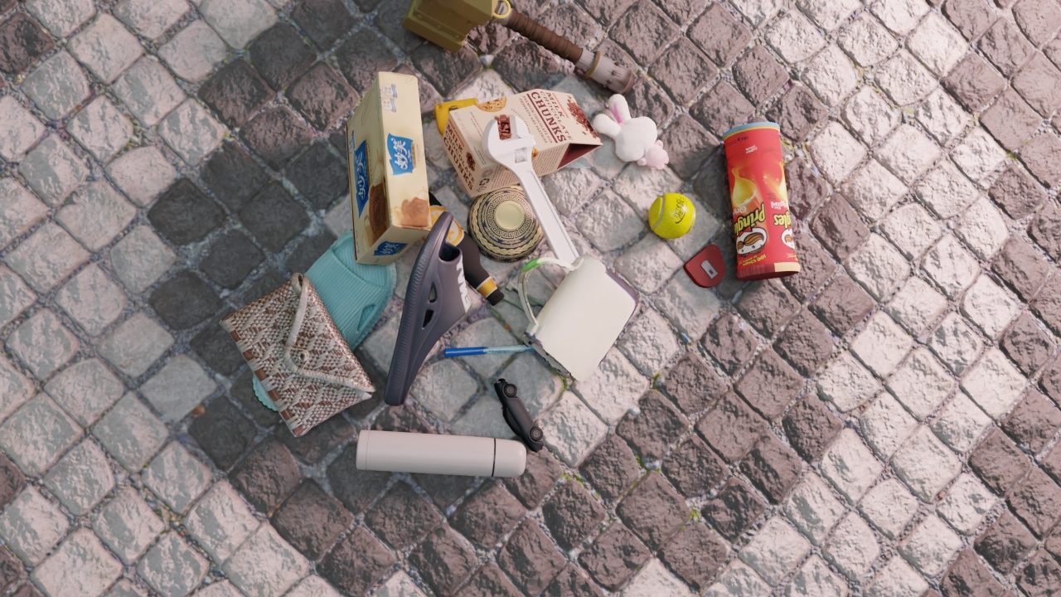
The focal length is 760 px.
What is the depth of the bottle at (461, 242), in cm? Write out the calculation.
Edges: (429, 192), (497, 303)
Real size across the view: about 18.0 cm
Apparent size = sqrt((497 - 429)^2 + (303 - 192)^2) = 130 px
Depth = focal length * real size / apparent size = 760 * 18.0 / 130 = 105.2 cm
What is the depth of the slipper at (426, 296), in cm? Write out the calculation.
Edges: (442, 212), (401, 404)
Real size across the view: about 25.5 cm
Apparent size = sqrt((442 - 401)^2 + (404 - 212)^2) = 196 px
Depth = focal length * real size / apparent size = 760 * 25.5 / 196 = 98.9 cm
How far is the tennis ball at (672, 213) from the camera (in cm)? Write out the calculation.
Edges: (648, 215), (695, 215)
Real size across the view: about 6.8 cm
Apparent size = 695 - 648 = 47 px
Depth = focal length * real size / apparent size = 760 * 6.8 / 47 = 110.0 cm
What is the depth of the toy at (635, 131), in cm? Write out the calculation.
Edges: (599, 113), (664, 167)
Real size across the view: about 12.3 cm
Apparent size = sqrt((664 - 599)^2 + (167 - 113)^2) = 85 px
Depth = focal length * real size / apparent size = 760 * 12.3 / 85 = 110.0 cm
